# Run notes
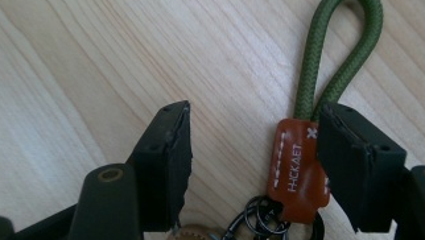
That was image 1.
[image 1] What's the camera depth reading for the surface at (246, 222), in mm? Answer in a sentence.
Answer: Seen from the camera, the surface at (246, 222) lies at a depth of 116 millimetres.
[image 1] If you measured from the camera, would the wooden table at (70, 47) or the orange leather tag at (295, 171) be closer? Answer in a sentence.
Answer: Between the wooden table at (70, 47) and the orange leather tag at (295, 171), the one closer to the camera is the orange leather tag.
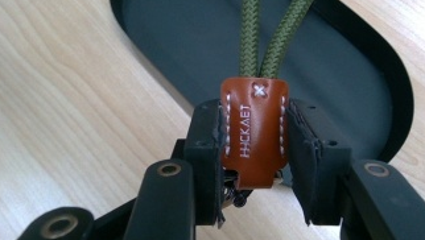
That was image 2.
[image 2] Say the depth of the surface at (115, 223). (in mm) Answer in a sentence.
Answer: By my estimate, the surface at (115, 223) is 68 millimetres from the camera.
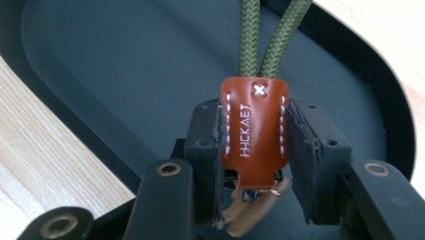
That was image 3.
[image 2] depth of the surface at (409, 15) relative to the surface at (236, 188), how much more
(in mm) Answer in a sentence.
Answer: The extra depth of the surface at (409, 15) over the surface at (236, 188) is 162 millimetres.
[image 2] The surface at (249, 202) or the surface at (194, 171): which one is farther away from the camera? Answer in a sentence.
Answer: Checking the surface at (249, 202) against the surface at (194, 171), the farther from the camera turns out to be the surface at (249, 202).
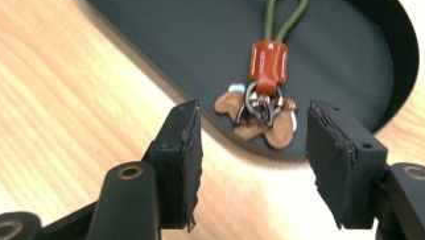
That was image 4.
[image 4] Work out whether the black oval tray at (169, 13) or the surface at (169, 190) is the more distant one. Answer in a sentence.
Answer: Between the surface at (169, 190) and the black oval tray at (169, 13), the one that lies farther from the camera is the black oval tray at (169, 13).
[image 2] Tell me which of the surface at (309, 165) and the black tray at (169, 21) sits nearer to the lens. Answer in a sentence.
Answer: Checking the surface at (309, 165) against the black tray at (169, 21), the one with less depth is the surface at (309, 165).
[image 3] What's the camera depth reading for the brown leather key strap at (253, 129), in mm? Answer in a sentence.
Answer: Measured from the camera, the brown leather key strap at (253, 129) is 97 millimetres away.
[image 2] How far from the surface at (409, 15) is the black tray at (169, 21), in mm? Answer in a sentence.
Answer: distance from the black tray at (169, 21) to the surface at (409, 15) is roughly 233 millimetres
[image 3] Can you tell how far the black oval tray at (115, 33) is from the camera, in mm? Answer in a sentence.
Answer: Relative to the camera, the black oval tray at (115, 33) sits at a depth of 215 millimetres.
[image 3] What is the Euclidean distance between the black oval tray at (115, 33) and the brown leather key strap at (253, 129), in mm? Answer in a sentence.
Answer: From the black oval tray at (115, 33) to the brown leather key strap at (253, 129) it is 161 millimetres.
